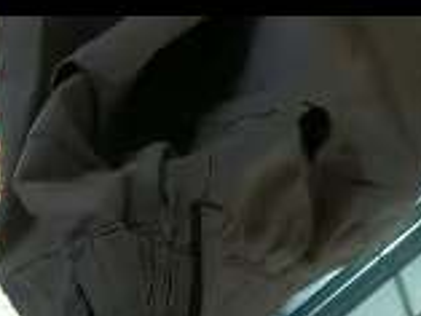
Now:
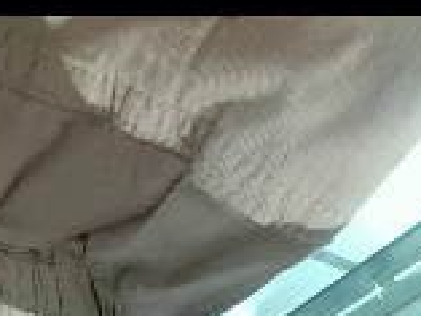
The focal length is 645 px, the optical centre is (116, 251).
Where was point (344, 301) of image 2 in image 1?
[333, 284]
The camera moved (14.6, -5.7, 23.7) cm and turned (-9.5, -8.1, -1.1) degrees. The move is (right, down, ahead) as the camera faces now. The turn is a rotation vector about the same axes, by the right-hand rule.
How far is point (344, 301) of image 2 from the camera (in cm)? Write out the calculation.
Same point in image 1: (333, 284)
Lens distortion: small
With the camera's turn undone = (333, 284) rotated by (9.5, 8.1, 1.1) degrees = (442, 181)
Parallax in y = 181 − 301 = -120 px
Pixels from centre = 181 − 251 = -70 px
Depth = (focal length × move down − pixels from centre × move ahead) ÷ parallax = (645 × (-5.7) − (-70) × 23.7) ÷ (-120) = (-3676.5 − (-1659)) ÷ (-120) = -2017.5 ÷ (-120) = 16.8 cm
